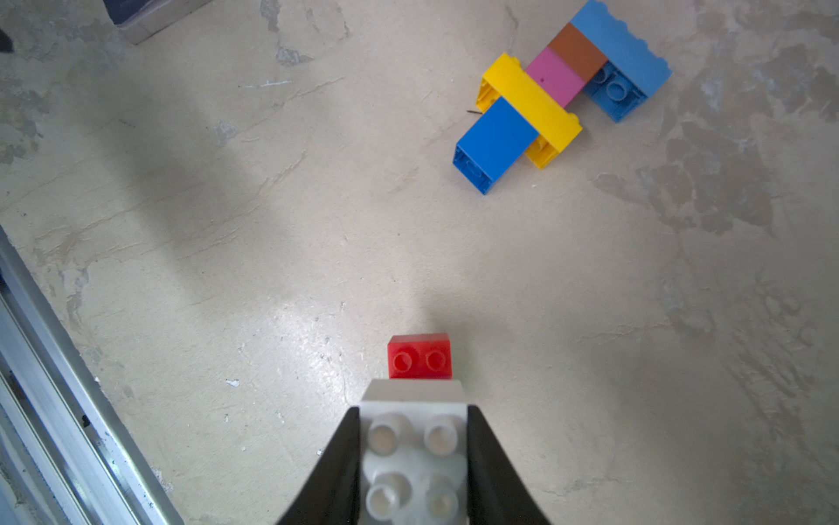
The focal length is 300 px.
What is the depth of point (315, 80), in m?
0.216
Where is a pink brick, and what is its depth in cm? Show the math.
Position in the image: (549, 70)
Opposite edges: (536, 58), (574, 95)
Size in the image = sqrt((574 - 536)^2 + (95 - 58)^2) = 53 px
True size: about 3.1 cm
Distance from the camera = focal length * true size / size in the image = 300 * 3.1 / 53 = 17.5 cm
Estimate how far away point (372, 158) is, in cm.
21.1
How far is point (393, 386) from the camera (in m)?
0.093
